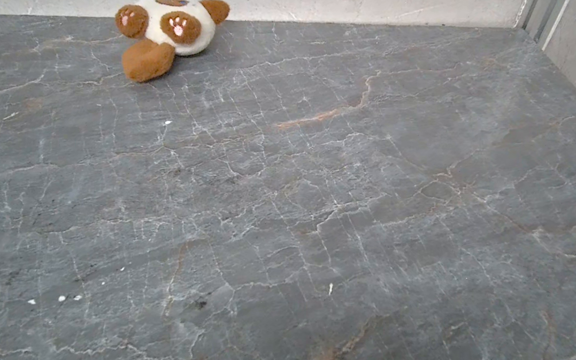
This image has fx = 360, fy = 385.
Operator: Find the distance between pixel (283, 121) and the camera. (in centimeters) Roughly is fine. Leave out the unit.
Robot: 29
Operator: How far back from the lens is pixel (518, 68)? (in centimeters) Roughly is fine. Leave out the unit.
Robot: 34
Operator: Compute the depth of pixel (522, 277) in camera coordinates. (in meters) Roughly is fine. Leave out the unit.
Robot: 0.19
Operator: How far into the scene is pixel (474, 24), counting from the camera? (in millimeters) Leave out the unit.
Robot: 423
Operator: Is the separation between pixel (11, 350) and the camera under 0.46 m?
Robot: Yes.
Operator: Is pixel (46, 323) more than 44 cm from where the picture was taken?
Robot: No.
